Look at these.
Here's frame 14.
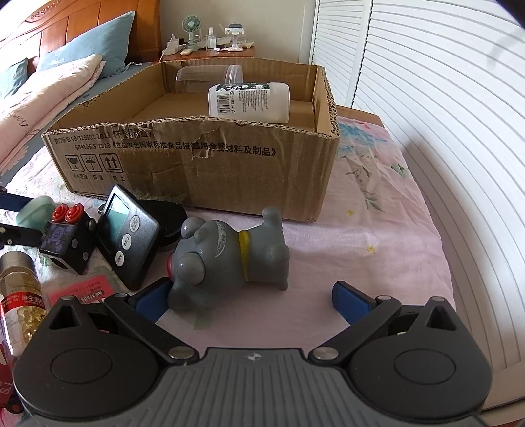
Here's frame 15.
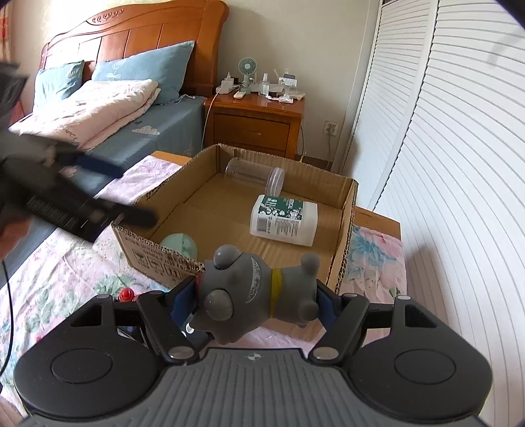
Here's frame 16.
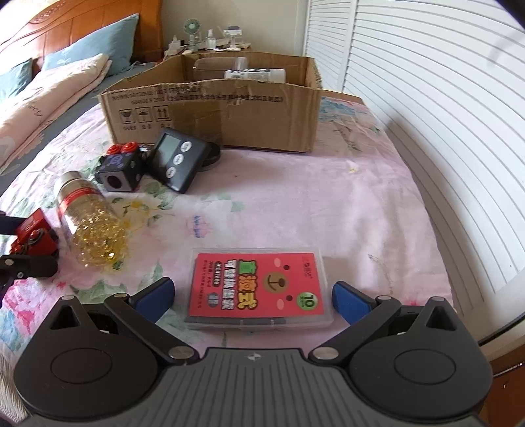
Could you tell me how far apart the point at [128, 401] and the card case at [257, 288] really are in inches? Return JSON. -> {"value_in": 4.4}
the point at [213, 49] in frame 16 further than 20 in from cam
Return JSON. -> {"value": true}
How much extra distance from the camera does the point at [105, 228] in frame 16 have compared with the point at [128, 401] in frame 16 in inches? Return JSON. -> {"value_in": 4.5}
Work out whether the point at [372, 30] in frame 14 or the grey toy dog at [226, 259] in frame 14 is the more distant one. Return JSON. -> {"value": "point at [372, 30] in frame 14"}
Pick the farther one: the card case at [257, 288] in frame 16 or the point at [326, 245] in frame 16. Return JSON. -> {"value": "point at [326, 245] in frame 16"}
